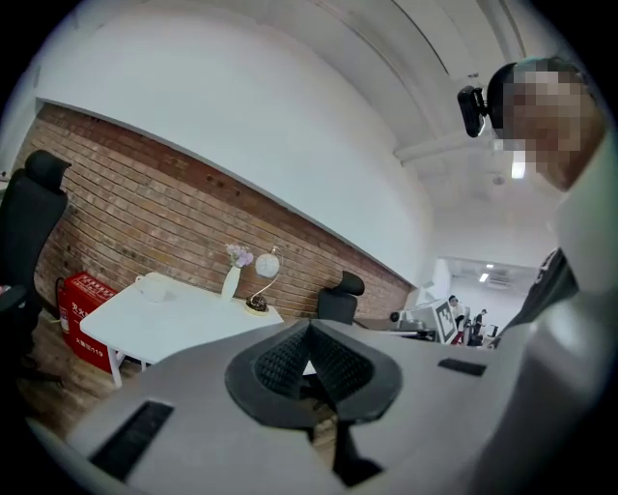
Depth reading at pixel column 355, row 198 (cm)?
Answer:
Maybe 118.3 centimetres.
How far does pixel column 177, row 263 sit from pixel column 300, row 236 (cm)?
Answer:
Close to 83.3 centimetres.
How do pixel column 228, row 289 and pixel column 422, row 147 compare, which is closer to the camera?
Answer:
Pixel column 228, row 289 is closer to the camera.
